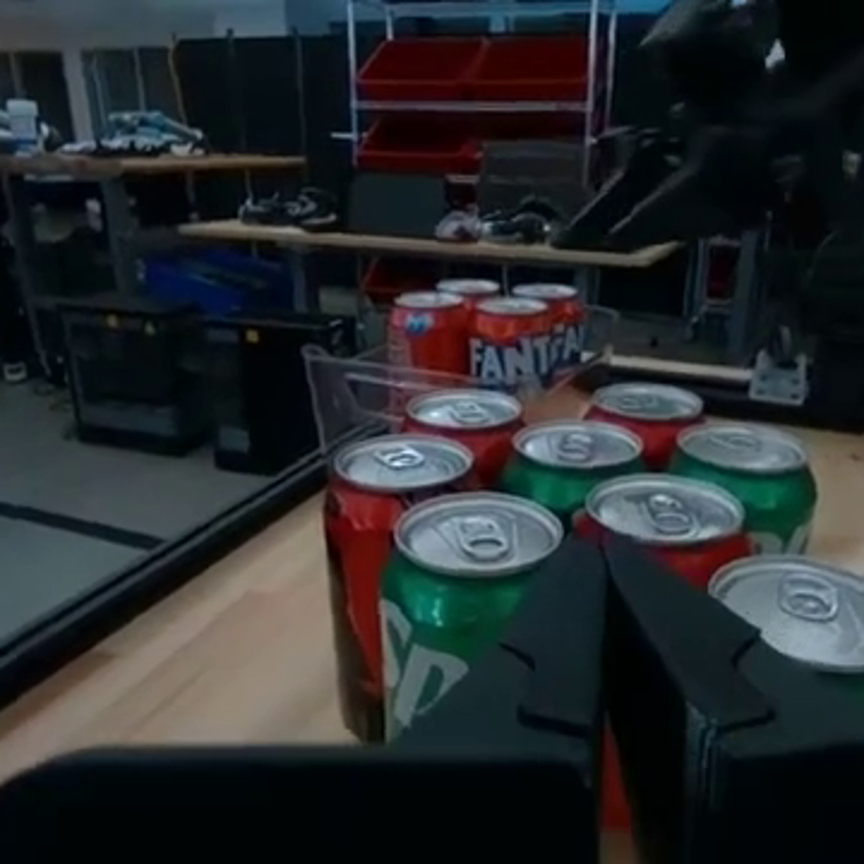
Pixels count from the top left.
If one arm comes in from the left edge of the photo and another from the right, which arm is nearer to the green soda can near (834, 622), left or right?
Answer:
Right.
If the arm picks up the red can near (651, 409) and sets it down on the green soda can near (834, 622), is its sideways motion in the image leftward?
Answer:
No.
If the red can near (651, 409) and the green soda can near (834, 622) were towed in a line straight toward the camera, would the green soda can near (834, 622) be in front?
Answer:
Yes.
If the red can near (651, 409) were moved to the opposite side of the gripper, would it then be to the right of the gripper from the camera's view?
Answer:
No.
